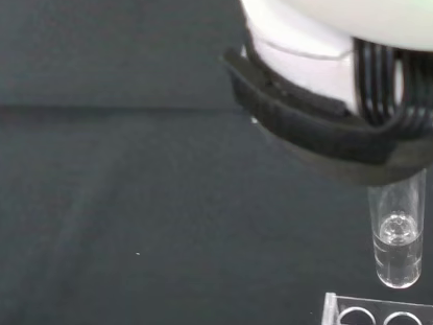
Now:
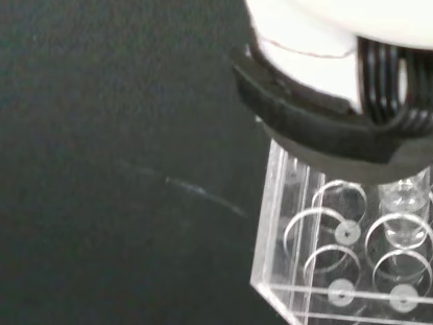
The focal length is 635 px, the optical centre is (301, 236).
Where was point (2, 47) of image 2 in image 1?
[113, 258]
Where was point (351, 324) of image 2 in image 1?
out of view
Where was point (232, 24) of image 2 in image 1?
[278, 255]
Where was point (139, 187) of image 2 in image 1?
out of view
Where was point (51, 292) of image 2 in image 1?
out of view
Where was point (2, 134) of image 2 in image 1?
[110, 322]
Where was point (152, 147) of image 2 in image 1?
out of view
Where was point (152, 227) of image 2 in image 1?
out of view
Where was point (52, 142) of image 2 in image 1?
out of view
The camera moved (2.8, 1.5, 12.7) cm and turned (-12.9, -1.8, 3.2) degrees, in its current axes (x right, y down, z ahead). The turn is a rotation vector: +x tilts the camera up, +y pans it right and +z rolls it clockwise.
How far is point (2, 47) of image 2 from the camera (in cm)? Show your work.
In image 1: (113, 258)
Lens distortion: small
Corrected for the turn = (113, 258) rotated by (12.9, 1.8, -3.2) degrees = (129, 124)
Shift in x = 129 - 2 = 127 px
Pixels from centre = 129 - 301 = -172 px
Depth = (focal length * move right - pixels from centre * move ahead) / shift = (635 * 2.8 - (-172) * 12.7) / 127 = (1778 - (-2184.4)) / 127 = 3962.4 / 127 = 31.2 cm
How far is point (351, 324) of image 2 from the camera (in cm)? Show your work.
In image 1: out of view, so can't triangulate
Depth by eye ~ 24.3 cm
